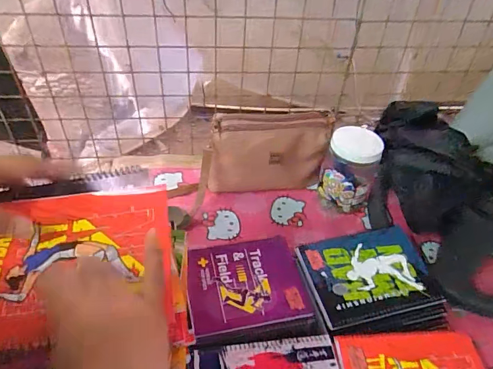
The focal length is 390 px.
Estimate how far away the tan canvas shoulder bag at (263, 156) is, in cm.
80.4
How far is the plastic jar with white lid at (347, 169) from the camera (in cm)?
79.2
